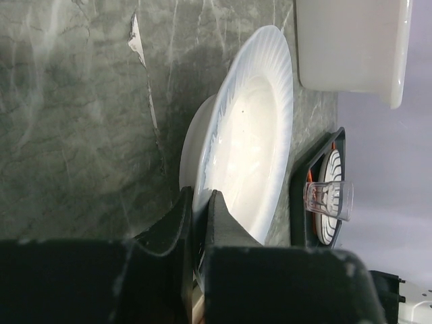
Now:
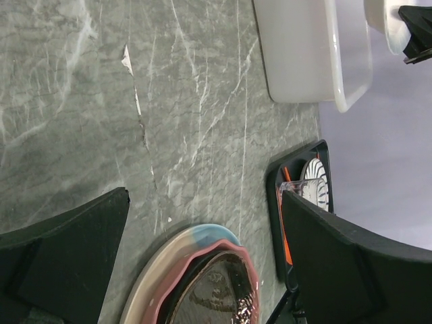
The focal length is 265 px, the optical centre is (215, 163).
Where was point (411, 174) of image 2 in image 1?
[430, 168]
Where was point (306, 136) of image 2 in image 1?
[325, 124]
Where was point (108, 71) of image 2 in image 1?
[107, 61]
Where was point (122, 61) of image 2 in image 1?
[129, 44]
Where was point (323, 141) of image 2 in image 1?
[342, 129]
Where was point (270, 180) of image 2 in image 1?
[294, 184]
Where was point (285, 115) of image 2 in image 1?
[310, 102]
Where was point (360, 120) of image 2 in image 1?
[381, 105]
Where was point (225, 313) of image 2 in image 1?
out of view
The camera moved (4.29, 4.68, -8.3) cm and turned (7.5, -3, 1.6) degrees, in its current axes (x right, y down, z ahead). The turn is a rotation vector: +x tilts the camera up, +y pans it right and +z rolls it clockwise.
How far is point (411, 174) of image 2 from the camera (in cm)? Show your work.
Same point in image 1: (430, 168)
Lens distortion: small
Corrected for the turn = (430, 168) rotated by (-7.5, 3, -1.6) degrees = (457, 197)
Shift in x = 457 - 411 = 46 px
Pixels from centre = 457 - 215 = 242 px
Depth = (focal length * move right - pixels from centre * move ahead) / shift = (265 * 4.29 - 242 * (-8.3)) / 46 = (1136.85 - (-2008.6)) / 46 = 3145.45 / 46 = 68.4 cm
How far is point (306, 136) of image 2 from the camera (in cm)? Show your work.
Same point in image 1: (325, 124)
Lens distortion: small
Corrected for the turn = (325, 124) rotated by (-7.5, 3, -1.6) degrees = (340, 155)
Shift in x = 340 - 306 = 34 px
Pixels from centre = 340 - 215 = 125 px
Depth = (focal length * move right - pixels from centre * move ahead) / shift = (265 * 4.29 - 125 * (-8.3)) / 34 = (1136.85 - (-1037.5)) / 34 = 2174.35 / 34 = 64.0 cm
